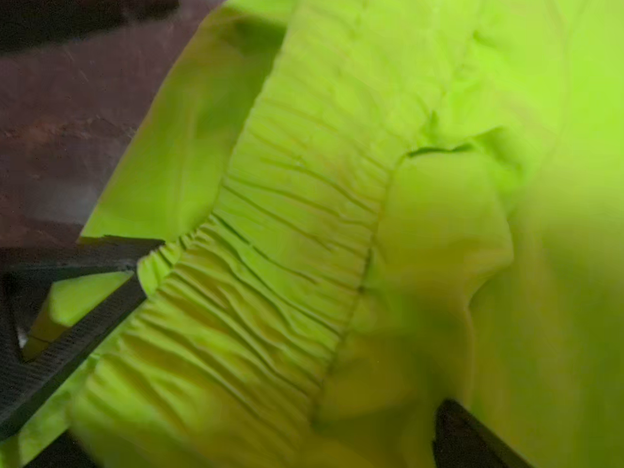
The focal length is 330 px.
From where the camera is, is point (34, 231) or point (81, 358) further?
point (34, 231)

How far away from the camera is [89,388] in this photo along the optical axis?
2.78 inches

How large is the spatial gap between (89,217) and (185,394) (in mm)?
97

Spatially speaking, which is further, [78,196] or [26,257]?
[78,196]

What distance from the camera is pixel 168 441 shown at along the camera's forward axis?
0.230 ft

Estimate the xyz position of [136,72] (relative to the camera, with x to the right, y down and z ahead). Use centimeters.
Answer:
(-9.0, -7.7, 15.9)

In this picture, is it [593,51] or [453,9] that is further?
[593,51]

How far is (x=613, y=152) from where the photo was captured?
0.506 feet

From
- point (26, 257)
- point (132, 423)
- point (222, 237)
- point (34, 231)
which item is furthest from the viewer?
point (34, 231)

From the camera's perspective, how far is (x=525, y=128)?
127 millimetres

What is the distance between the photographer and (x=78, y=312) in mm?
125

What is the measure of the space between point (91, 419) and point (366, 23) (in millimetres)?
121

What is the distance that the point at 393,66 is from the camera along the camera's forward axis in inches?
4.07

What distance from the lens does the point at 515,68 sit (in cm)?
12.7

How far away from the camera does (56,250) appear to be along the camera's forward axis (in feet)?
0.40

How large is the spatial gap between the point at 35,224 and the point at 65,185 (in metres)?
0.02

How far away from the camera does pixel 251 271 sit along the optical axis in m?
0.09

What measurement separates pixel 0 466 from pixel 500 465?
0.17 meters

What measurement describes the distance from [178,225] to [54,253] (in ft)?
0.17

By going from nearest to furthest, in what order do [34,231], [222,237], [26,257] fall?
[222,237]
[26,257]
[34,231]

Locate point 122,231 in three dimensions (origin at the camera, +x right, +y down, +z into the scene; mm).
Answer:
(-81, -1, 130)

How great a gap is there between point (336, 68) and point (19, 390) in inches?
5.42

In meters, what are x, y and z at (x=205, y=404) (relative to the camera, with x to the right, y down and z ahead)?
(-0.026, 0.038, 0.075)
